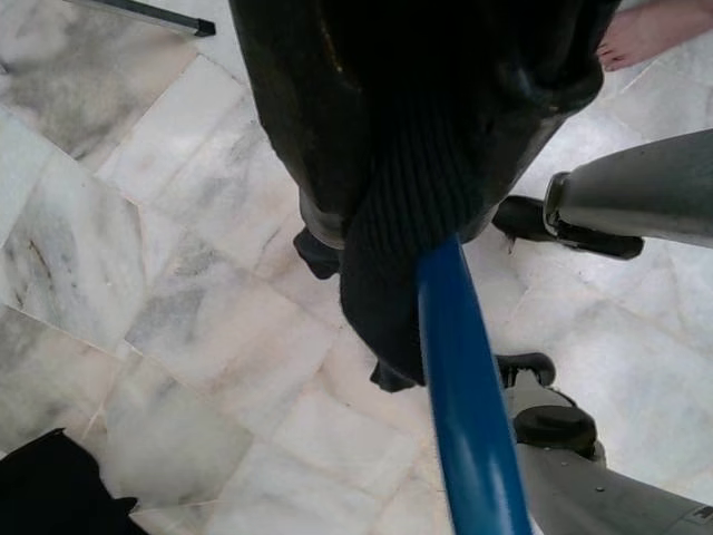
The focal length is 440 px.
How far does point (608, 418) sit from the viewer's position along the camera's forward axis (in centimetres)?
77.1

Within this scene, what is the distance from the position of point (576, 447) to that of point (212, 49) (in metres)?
0.835

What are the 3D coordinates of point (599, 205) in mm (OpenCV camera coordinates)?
(200, -58, 367)

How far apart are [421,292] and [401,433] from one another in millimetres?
823

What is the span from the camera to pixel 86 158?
848mm

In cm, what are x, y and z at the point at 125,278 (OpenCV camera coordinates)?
(-45.5, 0.5, 86.1)

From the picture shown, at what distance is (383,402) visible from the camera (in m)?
0.832

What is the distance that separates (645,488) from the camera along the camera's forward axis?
0.283 meters

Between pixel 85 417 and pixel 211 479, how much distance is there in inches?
11.46

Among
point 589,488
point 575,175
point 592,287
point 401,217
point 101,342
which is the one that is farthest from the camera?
point 101,342

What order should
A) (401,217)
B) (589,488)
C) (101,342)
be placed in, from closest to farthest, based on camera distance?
(401,217), (589,488), (101,342)

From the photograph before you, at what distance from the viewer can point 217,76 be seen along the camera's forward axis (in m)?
0.805

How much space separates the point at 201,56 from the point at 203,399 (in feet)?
2.122

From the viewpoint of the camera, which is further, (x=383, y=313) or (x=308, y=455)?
(x=308, y=455)

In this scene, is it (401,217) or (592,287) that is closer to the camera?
(401,217)

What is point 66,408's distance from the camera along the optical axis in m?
0.904

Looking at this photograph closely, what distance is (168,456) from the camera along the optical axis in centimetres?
88.9

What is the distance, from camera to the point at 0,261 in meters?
0.886

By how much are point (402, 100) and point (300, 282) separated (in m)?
0.773

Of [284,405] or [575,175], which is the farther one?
[284,405]

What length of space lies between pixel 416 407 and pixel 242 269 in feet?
1.359

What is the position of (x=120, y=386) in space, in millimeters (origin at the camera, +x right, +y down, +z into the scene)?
(-477, 222, 885)

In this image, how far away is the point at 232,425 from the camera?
86.5cm
